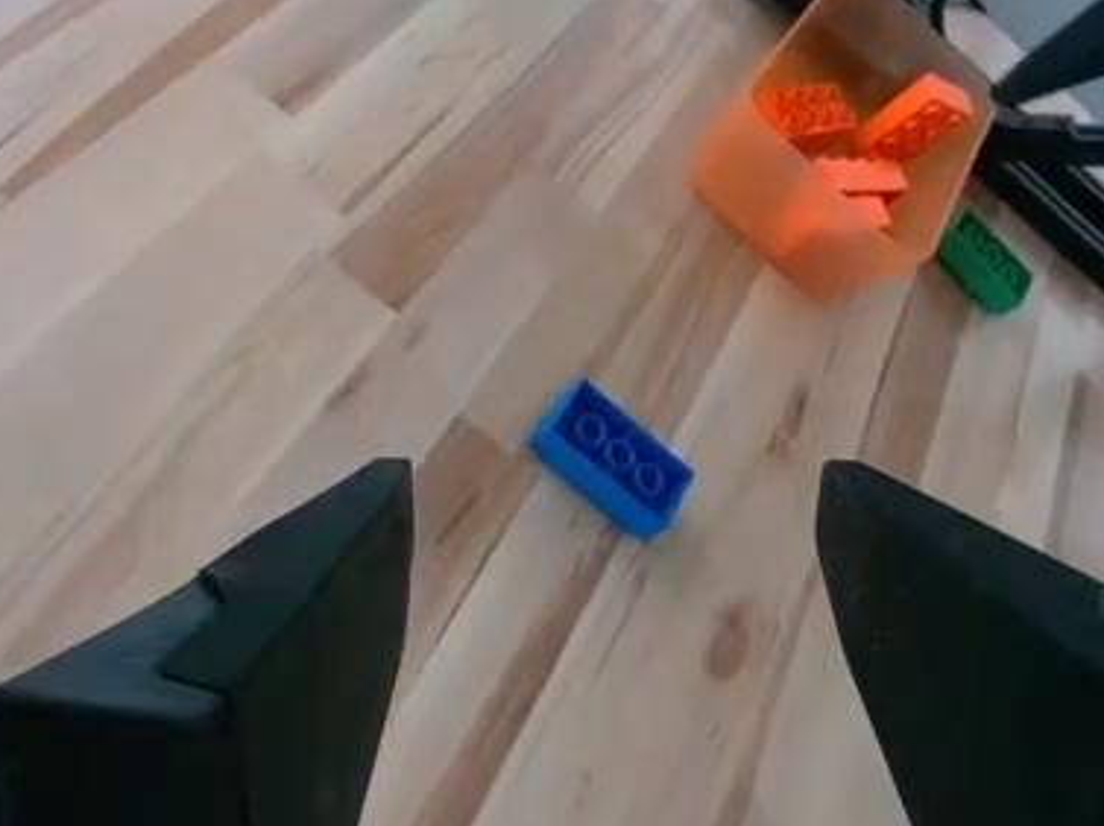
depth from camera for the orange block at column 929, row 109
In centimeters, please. 55.0 cm
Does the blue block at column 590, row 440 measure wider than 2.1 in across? no
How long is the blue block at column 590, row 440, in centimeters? 6.9 cm
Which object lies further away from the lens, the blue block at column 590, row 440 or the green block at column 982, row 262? the green block
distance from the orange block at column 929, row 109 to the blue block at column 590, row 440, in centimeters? 31.1 cm
